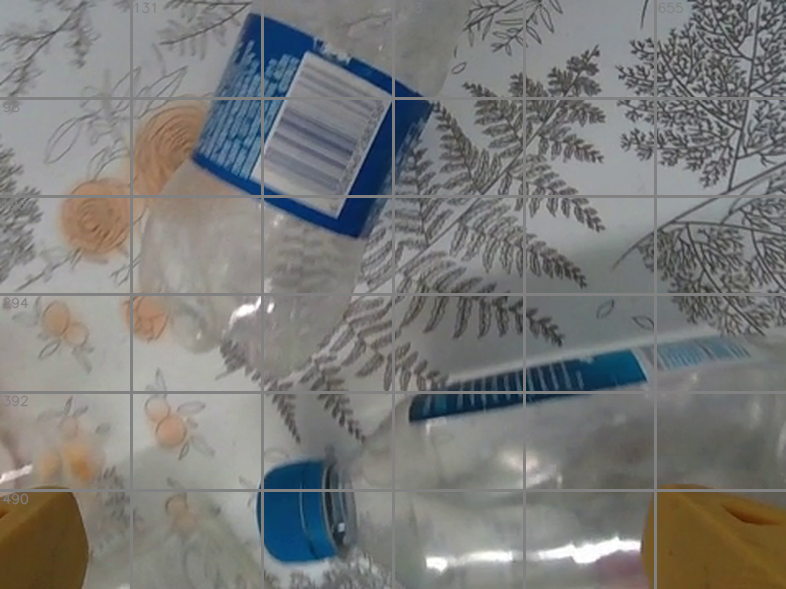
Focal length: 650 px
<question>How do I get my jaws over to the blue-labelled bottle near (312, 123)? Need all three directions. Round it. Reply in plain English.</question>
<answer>1 centimetre left, 4 centimetres up and 9 centimetres forward in the gripper frame.</answer>
